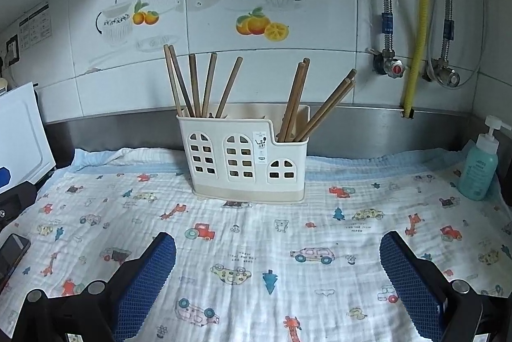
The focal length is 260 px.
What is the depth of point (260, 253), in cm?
31.4
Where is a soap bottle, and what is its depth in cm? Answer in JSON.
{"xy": [482, 160], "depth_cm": 35.2}
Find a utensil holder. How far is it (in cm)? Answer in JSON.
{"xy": [236, 160], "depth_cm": 37.5}
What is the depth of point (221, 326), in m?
0.222
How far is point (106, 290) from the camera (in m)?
0.062
